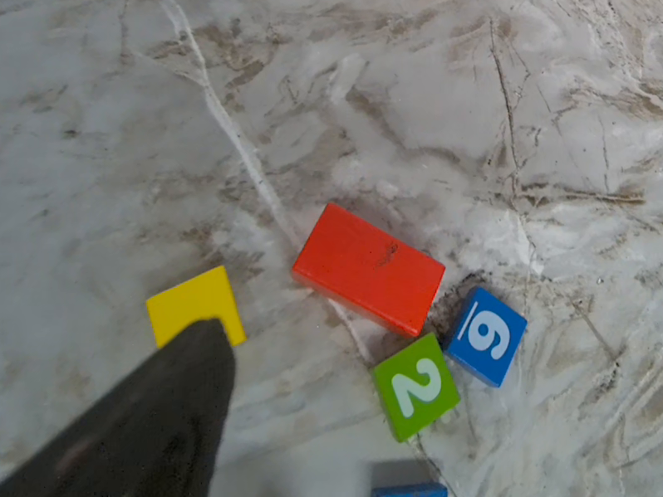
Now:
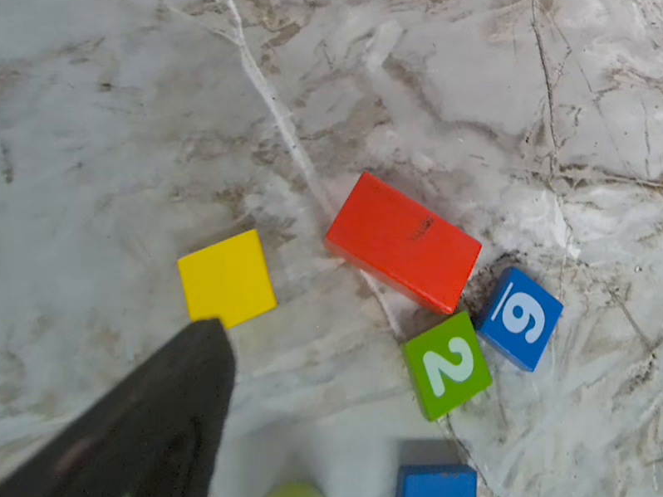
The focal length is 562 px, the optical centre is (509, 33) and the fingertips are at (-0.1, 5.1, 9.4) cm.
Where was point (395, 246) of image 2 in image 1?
[361, 273]
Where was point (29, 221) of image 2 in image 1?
out of view
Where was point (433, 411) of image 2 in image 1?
[403, 431]
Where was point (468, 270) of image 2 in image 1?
[433, 292]
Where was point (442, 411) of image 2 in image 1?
[412, 431]
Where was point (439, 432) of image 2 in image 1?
[409, 453]
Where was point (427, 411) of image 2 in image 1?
[397, 433]
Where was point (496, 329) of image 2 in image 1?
[462, 348]
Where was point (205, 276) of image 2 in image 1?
[174, 314]
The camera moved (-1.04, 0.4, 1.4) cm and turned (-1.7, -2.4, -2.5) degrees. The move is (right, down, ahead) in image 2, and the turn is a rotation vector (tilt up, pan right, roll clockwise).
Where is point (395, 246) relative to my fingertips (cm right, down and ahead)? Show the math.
Match in image 1: (361, 273)
Lens distortion: small
Without the rotation = (361, 273) rotated by (1.7, 2.4, 2.5) degrees = (378, 245)
Disparity in x = 378 - 395 = -17 px
Pixels from centre = 378 - 509 = -131 px
Depth = (focal length · move right - pixels from centre · move ahead) / disparity = (562 · (-1.04) - (-131) · 1.4) / (-17) = (-584.48 - (-183.4)) / (-17) = -401.08 / (-17) = 23.6 cm
Right of the camera ≈ -4.8 cm
Down from the camera ≈ 8.3 cm
Offset = (right, down, depth) - fingertips = (-4.8, 8.3, 23.6) - (-0.1, 5.1, 9.4) = (-4.7, 3.2, 14.2) cm
Between the fingers? no
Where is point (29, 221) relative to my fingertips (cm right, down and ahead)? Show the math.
Match in image 1: out of view, so can't triangulate
Estimated depth ≈ 22.2 cm
Right of the camera ≈ -19.0 cm
Down from the camera ≈ 6.9 cm
Offset = (right, down, depth) - fingertips = (-19.0, 6.9, 22.2) - (-0.1, 5.1, 9.4) = (-18.9, 1.8, 12.8) cm
Between the fingers? no
